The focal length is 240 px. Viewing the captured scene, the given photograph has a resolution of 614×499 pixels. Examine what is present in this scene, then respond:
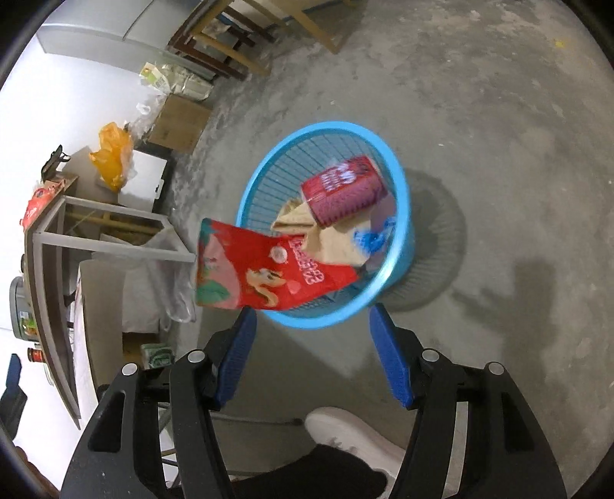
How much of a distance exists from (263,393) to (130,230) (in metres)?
1.20

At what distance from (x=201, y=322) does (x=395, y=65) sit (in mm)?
1103

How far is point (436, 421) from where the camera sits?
0.154 ft

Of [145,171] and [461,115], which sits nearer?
[461,115]

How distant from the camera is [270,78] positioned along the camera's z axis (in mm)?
798

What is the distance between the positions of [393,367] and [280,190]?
375mm

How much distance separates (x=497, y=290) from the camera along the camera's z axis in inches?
12.92

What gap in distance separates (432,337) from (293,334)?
0.33 meters

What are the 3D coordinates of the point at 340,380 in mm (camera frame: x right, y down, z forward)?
(59, 280, 470)

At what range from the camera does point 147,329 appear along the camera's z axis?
1047mm

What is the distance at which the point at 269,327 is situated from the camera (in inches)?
23.84

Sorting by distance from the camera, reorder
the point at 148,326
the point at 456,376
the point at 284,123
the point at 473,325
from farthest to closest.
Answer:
1. the point at 148,326
2. the point at 284,123
3. the point at 473,325
4. the point at 456,376

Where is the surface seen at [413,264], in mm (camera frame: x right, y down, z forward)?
(192, 20, 429)

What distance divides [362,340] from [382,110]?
550 millimetres

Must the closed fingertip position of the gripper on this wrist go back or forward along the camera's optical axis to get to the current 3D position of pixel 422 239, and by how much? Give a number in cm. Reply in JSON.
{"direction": "forward", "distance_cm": 29.5}

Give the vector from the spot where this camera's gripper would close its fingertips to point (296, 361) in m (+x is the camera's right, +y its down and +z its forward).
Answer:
(-0.046, 0.230, 0.417)

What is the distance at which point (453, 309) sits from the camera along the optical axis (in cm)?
37.2

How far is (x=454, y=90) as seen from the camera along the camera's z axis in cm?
39.7

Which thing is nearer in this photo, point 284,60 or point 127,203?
point 284,60

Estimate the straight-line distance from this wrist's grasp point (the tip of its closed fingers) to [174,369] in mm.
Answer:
81

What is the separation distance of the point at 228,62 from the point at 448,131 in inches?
56.50

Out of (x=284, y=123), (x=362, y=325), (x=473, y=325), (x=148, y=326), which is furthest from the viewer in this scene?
(x=148, y=326)

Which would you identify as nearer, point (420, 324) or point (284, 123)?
point (420, 324)

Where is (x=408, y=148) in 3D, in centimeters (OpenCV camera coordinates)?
(21.2, -23.7, 46.1)

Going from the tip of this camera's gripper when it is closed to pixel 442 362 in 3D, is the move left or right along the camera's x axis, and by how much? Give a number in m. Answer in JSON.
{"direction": "right", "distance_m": 0.046}

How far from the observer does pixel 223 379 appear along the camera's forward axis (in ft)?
0.23

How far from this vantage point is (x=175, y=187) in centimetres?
117.0
